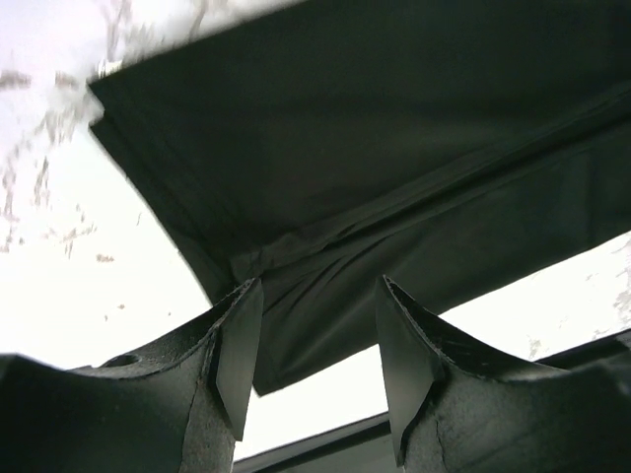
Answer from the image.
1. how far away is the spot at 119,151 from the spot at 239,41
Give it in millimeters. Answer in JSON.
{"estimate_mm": 76}
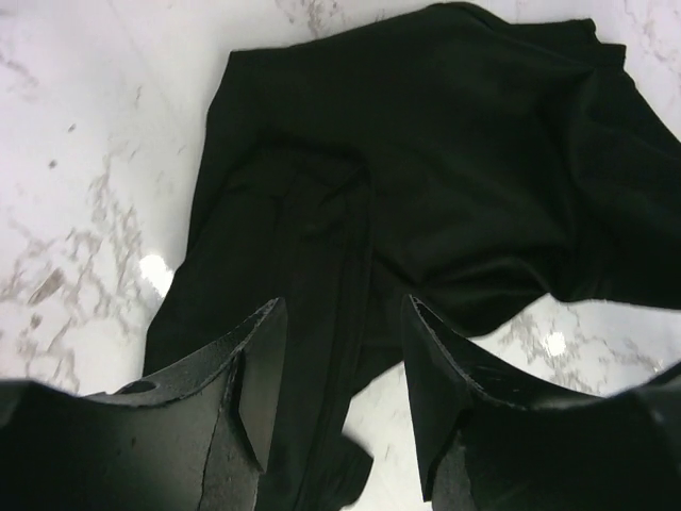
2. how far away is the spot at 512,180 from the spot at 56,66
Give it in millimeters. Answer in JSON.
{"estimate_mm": 281}
